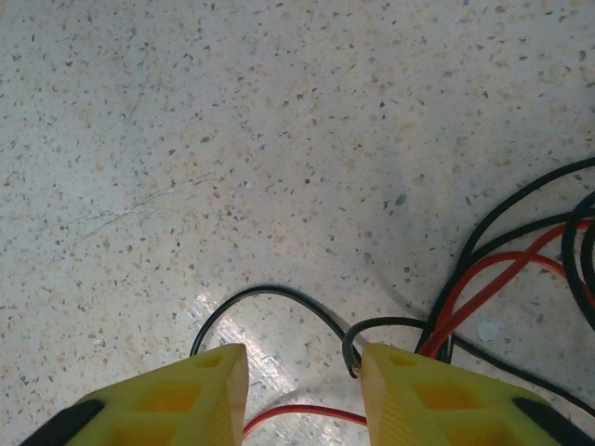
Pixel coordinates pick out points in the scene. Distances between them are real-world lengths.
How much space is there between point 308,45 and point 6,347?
0.748 ft

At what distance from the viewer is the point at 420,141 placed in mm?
152

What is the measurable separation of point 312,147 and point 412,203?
50 millimetres

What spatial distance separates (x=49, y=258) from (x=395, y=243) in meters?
0.18

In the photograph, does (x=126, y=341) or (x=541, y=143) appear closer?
(x=541, y=143)

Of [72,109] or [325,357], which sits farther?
[72,109]

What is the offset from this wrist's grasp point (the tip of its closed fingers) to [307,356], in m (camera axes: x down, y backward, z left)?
(0.024, -0.070, -0.002)

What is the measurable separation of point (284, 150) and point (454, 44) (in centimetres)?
8.3

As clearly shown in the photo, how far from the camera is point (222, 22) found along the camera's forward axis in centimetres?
17.1

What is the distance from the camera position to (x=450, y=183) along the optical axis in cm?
14.9

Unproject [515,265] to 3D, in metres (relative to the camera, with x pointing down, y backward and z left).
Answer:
(0.015, -0.140, -0.084)

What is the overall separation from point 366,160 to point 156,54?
0.385ft

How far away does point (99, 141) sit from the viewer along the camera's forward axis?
187mm

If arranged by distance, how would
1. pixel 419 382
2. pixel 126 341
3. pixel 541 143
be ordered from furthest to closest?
1. pixel 126 341
2. pixel 541 143
3. pixel 419 382

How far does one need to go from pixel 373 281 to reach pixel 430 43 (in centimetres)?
10.3

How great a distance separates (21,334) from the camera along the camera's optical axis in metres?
0.20

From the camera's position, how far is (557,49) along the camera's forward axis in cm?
14.0

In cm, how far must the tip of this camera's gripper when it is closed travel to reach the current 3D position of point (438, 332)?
6.9

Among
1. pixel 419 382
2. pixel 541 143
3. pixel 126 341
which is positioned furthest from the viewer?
pixel 126 341

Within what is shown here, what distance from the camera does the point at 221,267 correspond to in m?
0.17

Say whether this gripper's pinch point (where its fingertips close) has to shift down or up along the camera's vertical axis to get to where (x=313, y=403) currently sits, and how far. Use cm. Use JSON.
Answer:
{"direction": "down", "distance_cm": 4.5}

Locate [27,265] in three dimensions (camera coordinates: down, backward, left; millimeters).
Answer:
(21, -199, 150)

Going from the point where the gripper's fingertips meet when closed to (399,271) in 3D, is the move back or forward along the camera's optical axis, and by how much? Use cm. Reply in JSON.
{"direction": "forward", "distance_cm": 6.1}

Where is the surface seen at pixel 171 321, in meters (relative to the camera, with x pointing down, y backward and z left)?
(0.047, -0.179, 0.063)

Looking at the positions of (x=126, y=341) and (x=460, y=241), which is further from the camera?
(x=126, y=341)

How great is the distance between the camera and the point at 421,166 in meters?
0.15

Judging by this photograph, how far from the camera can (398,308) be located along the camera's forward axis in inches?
6.07
